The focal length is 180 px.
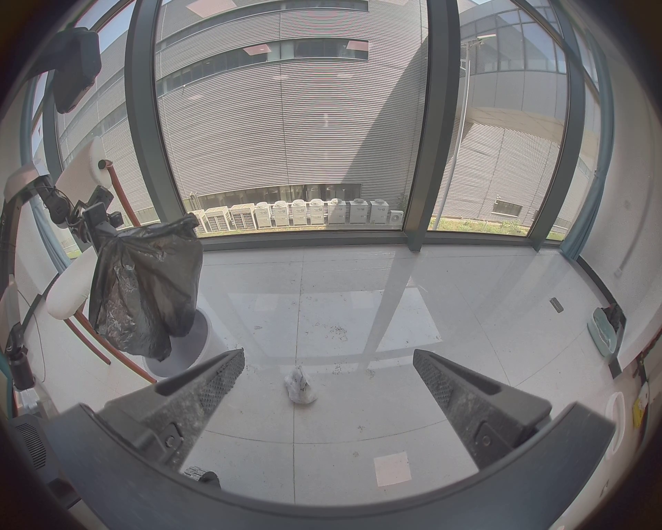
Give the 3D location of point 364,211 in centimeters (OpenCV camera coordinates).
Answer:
(20.5, -32.5, 103.7)

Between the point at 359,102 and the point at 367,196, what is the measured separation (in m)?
0.495

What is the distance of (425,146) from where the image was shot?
29.46 inches

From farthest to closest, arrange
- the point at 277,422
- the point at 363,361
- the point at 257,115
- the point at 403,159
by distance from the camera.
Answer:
1. the point at 403,159
2. the point at 257,115
3. the point at 363,361
4. the point at 277,422

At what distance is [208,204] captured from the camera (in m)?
0.939

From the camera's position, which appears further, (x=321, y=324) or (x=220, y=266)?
(x=220, y=266)

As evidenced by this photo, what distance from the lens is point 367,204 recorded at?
3.314ft

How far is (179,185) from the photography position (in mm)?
832

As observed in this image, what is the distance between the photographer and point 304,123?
2.362 ft

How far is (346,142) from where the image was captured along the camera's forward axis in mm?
790

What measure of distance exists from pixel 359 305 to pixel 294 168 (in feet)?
2.482

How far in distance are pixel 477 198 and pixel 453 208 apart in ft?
0.683

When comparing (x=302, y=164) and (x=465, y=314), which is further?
(x=302, y=164)

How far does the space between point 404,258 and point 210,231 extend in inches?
49.14

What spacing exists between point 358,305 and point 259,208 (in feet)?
2.538

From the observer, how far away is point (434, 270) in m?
0.905

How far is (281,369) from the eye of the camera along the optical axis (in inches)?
21.32

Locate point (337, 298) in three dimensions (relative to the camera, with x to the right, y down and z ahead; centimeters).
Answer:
(3.2, 14.5, 77.7)

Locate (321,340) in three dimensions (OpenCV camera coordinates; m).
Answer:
(-0.032, 0.273, 0.630)

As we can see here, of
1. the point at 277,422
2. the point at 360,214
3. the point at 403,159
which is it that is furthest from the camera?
the point at 360,214

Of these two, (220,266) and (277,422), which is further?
(220,266)

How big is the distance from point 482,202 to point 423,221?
0.586 metres

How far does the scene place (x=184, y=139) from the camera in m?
0.679
